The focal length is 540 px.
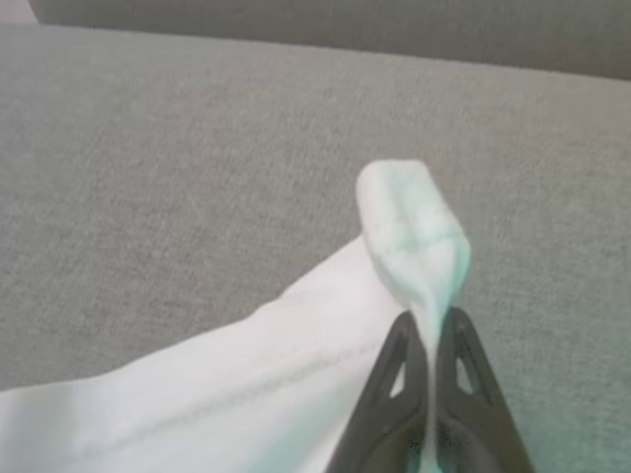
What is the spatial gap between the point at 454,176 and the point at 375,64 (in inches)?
2.50

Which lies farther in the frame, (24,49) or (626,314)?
(24,49)

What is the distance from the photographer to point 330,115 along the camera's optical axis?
7.71 inches

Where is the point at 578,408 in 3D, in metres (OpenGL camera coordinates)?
(0.066, -0.044, -0.126)

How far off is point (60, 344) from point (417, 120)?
0.129 metres

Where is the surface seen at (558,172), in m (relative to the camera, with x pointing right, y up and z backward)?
(0.078, 0.021, -0.166)

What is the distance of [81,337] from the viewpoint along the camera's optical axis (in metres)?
0.164

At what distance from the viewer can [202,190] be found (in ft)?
0.609

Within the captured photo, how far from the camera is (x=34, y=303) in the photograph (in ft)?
0.569

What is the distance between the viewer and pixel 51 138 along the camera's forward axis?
211 mm

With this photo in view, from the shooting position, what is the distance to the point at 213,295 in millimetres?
163

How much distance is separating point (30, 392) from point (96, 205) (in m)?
0.061

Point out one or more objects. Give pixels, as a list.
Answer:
- white sleeve (214,458)

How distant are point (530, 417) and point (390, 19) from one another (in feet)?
0.969

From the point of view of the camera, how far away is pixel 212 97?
0.211m

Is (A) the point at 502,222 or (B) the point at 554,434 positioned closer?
(B) the point at 554,434

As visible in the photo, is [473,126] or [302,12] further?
[302,12]

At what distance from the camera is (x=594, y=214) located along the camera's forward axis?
155 mm
